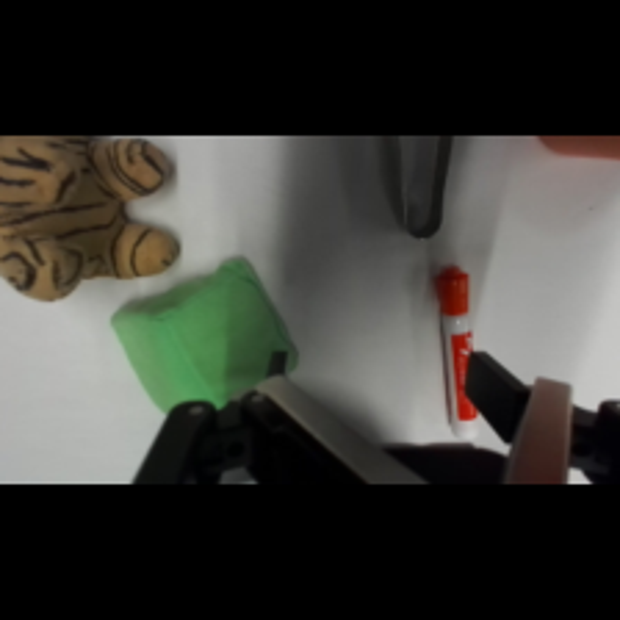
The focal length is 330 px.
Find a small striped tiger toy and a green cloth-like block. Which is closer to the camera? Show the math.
Small striped tiger toy: pixel (62, 220), depth ~ 16.5 cm
Green cloth-like block: pixel (211, 339), depth ~ 19.4 cm
Comparison: 16.5 < 19.4
Answer: small striped tiger toy
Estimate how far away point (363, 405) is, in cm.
25.0
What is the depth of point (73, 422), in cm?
25.3
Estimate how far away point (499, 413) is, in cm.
12.1
